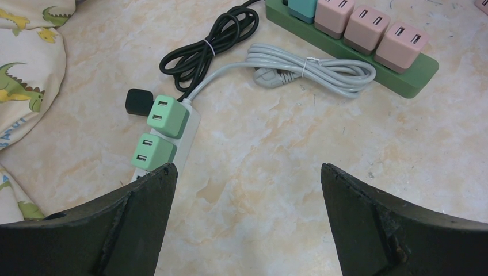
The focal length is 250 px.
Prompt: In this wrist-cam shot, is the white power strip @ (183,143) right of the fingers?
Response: Nope.

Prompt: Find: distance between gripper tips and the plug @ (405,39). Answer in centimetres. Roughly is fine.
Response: 24

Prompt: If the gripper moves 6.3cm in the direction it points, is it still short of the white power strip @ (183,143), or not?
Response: Yep.

